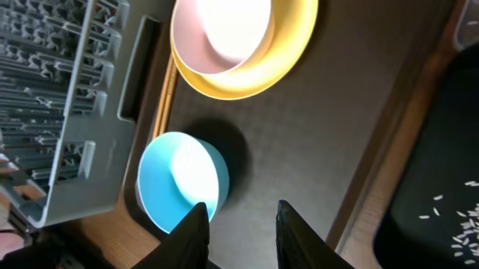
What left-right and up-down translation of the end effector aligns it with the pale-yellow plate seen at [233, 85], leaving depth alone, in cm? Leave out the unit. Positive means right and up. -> [-0.6, +0.3]
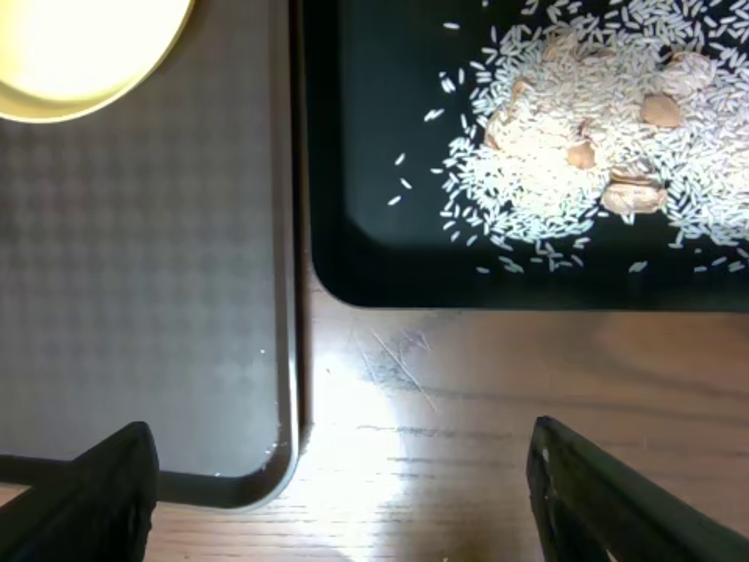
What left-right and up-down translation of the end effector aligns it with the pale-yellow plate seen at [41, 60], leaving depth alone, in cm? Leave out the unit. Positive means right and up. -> [-16.1, +6.6]
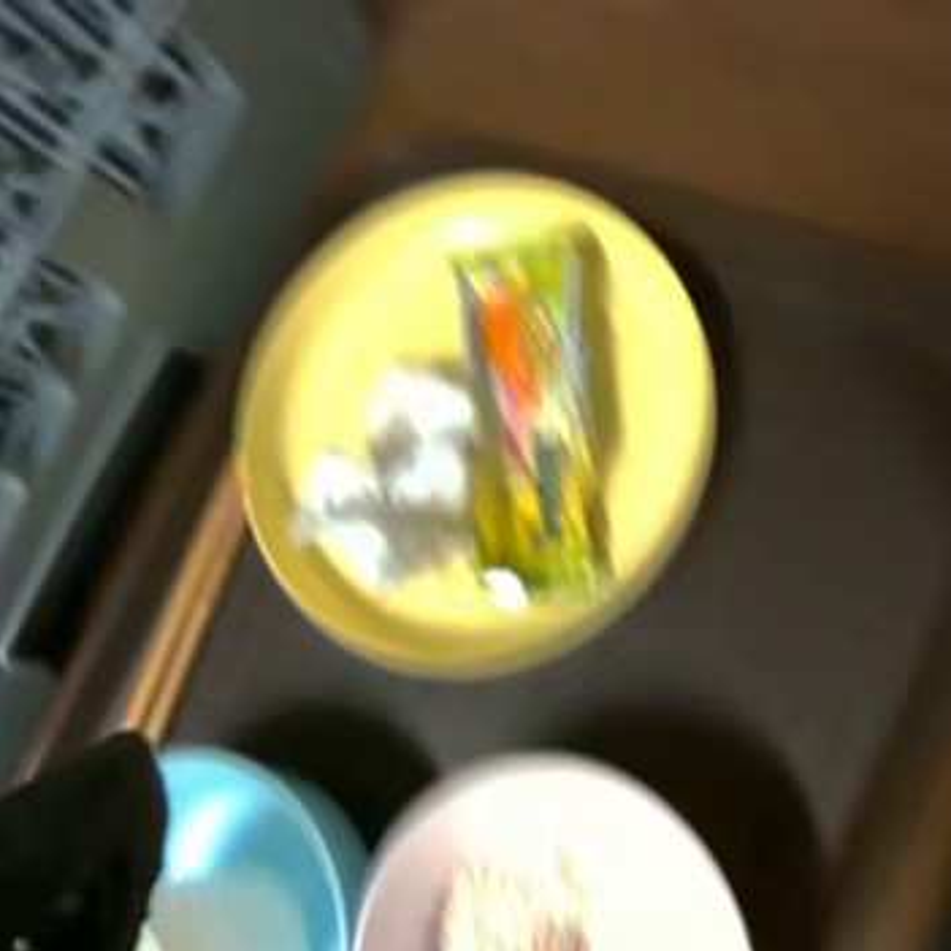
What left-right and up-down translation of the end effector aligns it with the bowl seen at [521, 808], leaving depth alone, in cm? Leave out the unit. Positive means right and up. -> [-1.1, -14.8]
